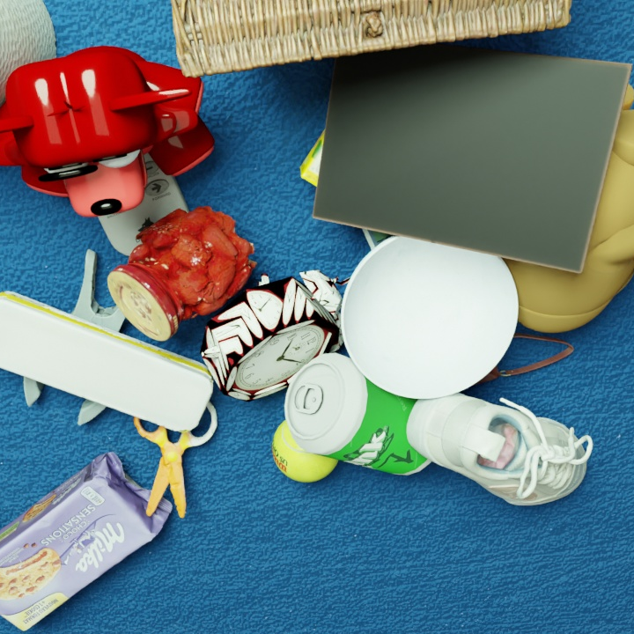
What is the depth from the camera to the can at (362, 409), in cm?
72.2
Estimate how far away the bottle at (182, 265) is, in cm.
67.2
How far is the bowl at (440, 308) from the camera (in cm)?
68.4
